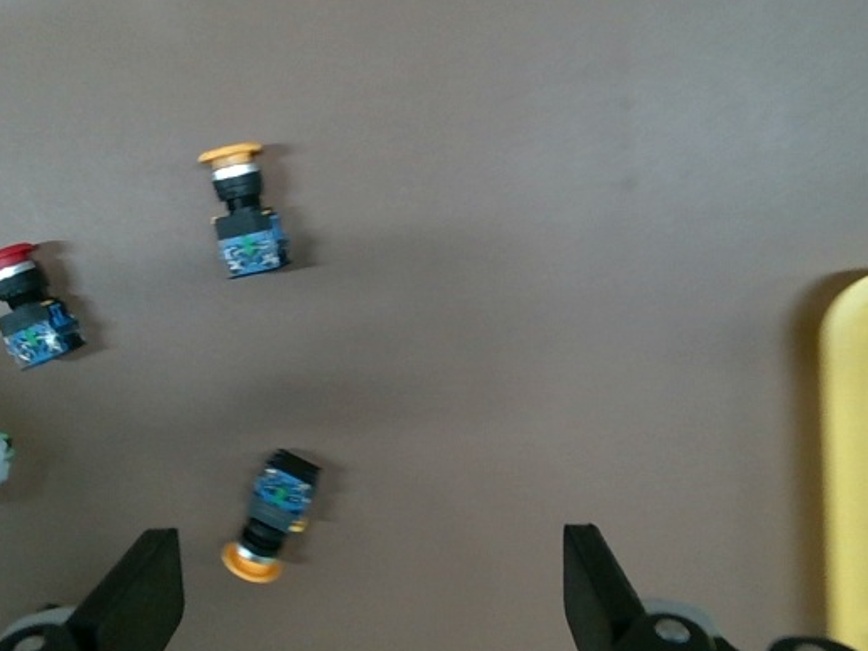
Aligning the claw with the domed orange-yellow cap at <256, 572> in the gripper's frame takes 92 millimetres to the left and 148 millimetres down.
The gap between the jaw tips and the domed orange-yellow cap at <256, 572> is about 303 millimetres.
